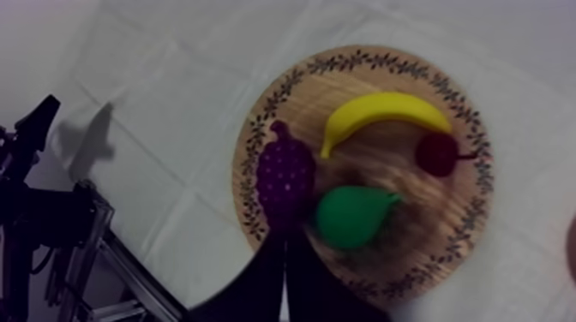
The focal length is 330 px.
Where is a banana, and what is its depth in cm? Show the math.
Location: (382, 116)
Edge pixels: (324, 131), (436, 107)
Apparent size = √((436 − 324)² + (131 − 107)²) = 115 px
True size ≈ 12.5 cm
Distance from the camera = focal length × true size / apparent size = 330 × 12.5 / 115 = 35.9 cm
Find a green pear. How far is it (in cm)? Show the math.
Location: (351, 216)
Edge pixels: (329, 244), (369, 187)
Apparent size = √((369 − 329)² + (244 − 187)²) = 70 px
True size ≈ 7.0 cm
Distance from the camera = focal length × true size / apparent size = 330 × 7.0 / 70 = 33.0 cm
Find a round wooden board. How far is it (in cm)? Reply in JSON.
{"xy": [265, 111], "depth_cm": 41.1}
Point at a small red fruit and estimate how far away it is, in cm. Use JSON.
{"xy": [436, 152], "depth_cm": 31.1}
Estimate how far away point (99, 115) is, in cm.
51.7
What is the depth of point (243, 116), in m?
0.427
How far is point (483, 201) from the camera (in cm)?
31.8
